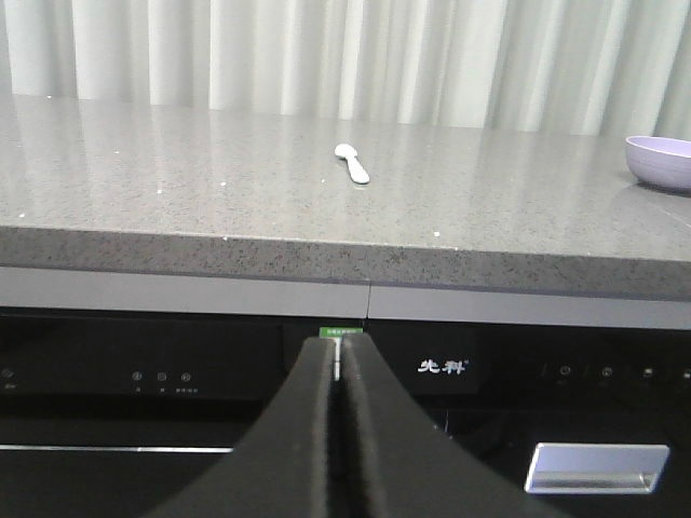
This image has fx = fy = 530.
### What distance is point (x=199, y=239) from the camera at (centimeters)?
48.5cm

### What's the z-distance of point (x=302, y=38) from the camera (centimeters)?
104.0cm

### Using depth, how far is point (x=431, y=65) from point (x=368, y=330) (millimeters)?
712mm

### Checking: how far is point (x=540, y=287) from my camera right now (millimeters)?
520mm

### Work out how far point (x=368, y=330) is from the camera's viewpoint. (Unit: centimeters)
54.2cm

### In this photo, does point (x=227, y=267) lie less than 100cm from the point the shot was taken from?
yep

